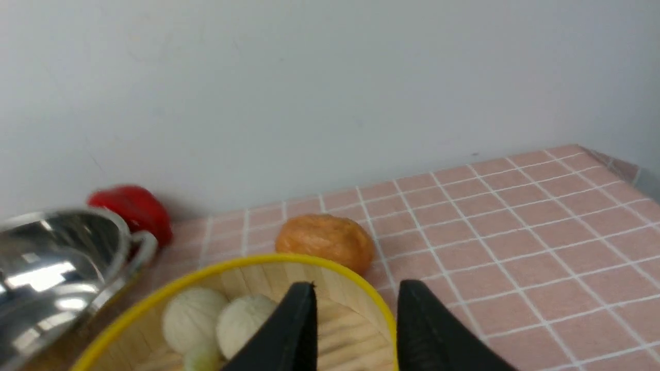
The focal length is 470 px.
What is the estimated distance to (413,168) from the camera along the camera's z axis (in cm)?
60.6

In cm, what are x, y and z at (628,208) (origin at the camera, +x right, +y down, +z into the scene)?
(27.7, 1.5, 45.2)

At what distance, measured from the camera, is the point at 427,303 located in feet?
0.328

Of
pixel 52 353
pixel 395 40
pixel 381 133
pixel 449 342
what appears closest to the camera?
pixel 449 342

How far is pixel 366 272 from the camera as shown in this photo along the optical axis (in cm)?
43.9

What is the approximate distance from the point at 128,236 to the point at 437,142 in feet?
1.212

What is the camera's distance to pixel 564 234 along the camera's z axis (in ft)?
1.428

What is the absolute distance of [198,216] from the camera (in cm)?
61.4

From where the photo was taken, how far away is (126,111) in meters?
0.542

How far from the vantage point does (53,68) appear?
51.3 cm

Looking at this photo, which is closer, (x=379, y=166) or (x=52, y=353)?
(x=52, y=353)

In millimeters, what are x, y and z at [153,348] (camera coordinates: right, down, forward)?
(-147, 122, 371)

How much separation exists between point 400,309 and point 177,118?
1.648 feet

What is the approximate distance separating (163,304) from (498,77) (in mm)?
436

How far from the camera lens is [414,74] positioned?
54.5cm

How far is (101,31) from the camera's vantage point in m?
0.499

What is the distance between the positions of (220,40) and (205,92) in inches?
2.44

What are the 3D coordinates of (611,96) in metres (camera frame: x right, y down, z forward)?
(0.332, -0.120, 0.574)

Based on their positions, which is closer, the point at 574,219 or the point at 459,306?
the point at 459,306

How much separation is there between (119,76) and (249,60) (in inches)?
5.69

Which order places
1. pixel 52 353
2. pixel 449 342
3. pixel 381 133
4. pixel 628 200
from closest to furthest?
pixel 449 342 → pixel 52 353 → pixel 628 200 → pixel 381 133

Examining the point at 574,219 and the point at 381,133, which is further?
the point at 381,133

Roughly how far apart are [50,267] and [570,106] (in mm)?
633
